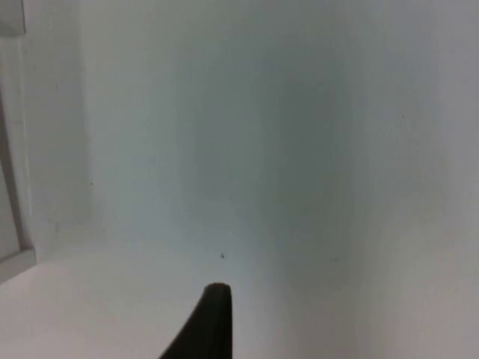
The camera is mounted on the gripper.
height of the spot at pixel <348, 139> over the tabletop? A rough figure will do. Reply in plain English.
Relative to the tabletop, the height of the spot at pixel <348, 139> is 0 cm.
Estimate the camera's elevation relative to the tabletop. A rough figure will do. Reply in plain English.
The camera is 30 cm above the tabletop.
